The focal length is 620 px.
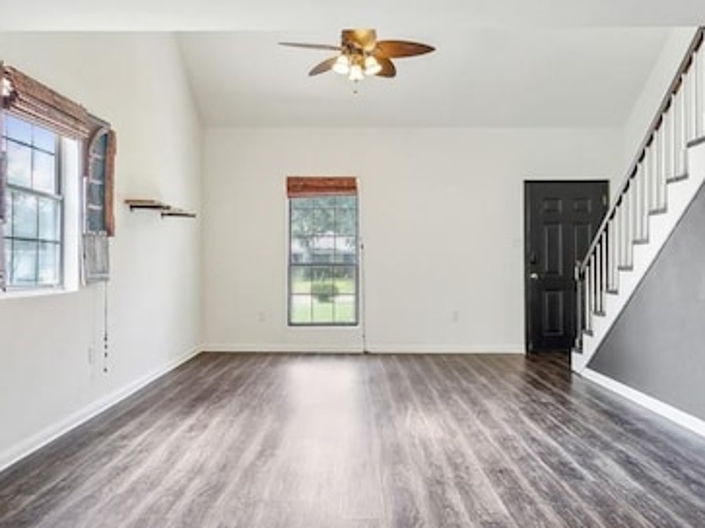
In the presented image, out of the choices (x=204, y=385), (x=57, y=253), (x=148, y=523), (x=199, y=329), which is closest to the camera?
(x=148, y=523)

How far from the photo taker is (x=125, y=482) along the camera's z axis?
306 cm

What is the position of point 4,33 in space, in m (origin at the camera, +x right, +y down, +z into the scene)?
(-1.84, -1.22, 3.25)

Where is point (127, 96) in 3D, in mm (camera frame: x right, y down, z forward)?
(-1854, -1385, 5071)

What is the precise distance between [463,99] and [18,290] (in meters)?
5.33

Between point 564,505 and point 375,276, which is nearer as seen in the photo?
point 564,505

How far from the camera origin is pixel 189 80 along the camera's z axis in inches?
273

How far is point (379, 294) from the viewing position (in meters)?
7.67

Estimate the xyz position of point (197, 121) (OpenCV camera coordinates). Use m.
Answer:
(-1.87, -1.72, 7.41)

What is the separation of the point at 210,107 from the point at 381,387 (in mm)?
3956

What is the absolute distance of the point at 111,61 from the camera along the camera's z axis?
186 inches

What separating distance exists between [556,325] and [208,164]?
4.72 meters

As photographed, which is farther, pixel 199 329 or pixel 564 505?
pixel 199 329

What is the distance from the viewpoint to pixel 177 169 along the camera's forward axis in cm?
654

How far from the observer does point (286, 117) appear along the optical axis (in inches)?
295

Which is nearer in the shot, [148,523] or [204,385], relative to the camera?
[148,523]

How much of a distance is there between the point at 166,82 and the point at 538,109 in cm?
426

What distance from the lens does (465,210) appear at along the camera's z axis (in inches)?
301

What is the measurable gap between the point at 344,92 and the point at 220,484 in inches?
200

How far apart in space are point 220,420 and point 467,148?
4814 millimetres

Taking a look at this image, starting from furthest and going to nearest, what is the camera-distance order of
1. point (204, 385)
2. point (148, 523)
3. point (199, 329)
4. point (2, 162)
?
point (199, 329) → point (204, 385) → point (2, 162) → point (148, 523)

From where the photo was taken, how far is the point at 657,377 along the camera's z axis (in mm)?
4491

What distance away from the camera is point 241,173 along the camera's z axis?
7682 mm
